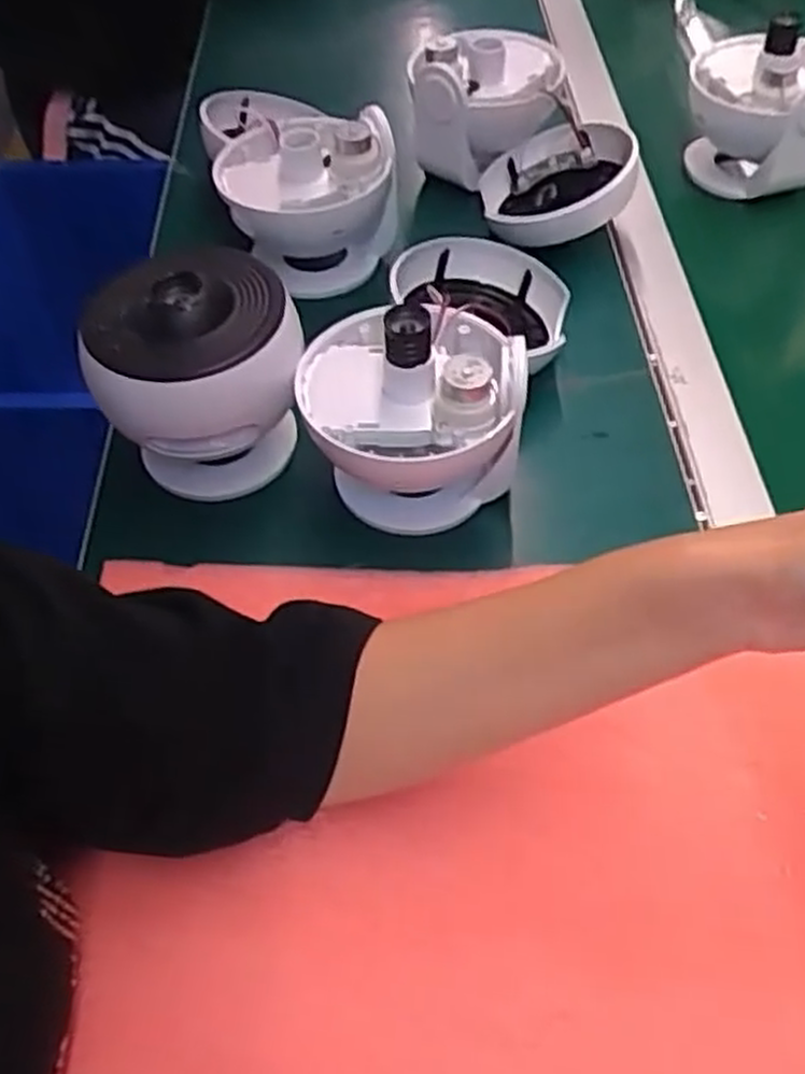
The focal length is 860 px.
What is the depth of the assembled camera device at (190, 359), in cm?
47.8
